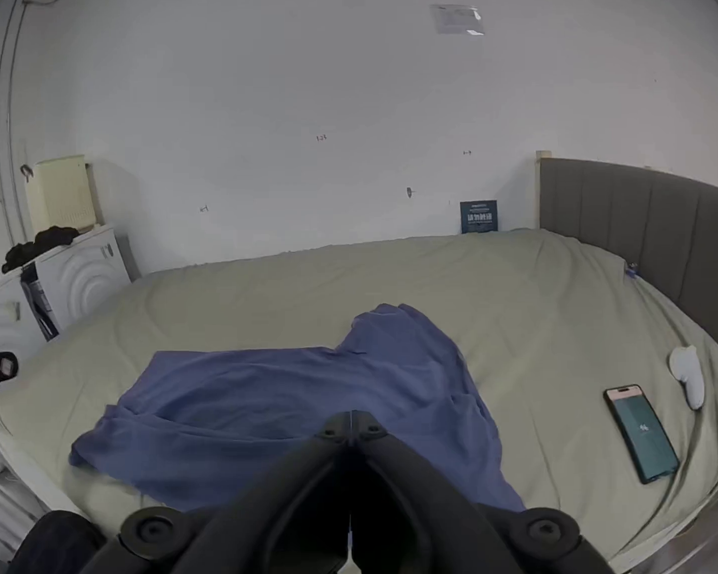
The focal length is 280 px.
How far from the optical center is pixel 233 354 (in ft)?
1.696

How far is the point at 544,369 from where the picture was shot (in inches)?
14.87

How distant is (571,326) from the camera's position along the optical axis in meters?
0.446

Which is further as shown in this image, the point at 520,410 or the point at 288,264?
the point at 288,264

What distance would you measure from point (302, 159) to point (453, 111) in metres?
0.675

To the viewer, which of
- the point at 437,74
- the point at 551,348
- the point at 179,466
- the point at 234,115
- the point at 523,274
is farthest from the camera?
the point at 234,115

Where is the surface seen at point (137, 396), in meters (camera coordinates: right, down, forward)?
(-0.423, 0.208, 0.406)

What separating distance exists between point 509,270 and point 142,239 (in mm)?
1791

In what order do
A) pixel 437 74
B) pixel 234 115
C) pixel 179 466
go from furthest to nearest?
pixel 234 115 > pixel 437 74 > pixel 179 466

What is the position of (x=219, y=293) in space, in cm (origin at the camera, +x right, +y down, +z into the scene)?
(-45.1, 2.0, 84.6)

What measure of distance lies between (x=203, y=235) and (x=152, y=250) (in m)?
0.395

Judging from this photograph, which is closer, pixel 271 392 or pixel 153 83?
pixel 271 392

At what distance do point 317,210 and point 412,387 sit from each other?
100.2 centimetres

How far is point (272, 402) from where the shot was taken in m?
0.395

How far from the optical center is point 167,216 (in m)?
1.264

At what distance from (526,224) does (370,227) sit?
746 millimetres

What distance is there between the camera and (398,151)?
110.4 centimetres

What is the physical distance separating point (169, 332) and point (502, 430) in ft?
2.519

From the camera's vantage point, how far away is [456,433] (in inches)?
10.81

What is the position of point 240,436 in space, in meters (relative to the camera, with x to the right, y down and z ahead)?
(-0.163, 0.206, 0.334)

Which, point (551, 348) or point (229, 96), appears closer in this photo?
point (551, 348)

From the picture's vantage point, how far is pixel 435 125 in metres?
1.046

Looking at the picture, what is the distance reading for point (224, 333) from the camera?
610 mm
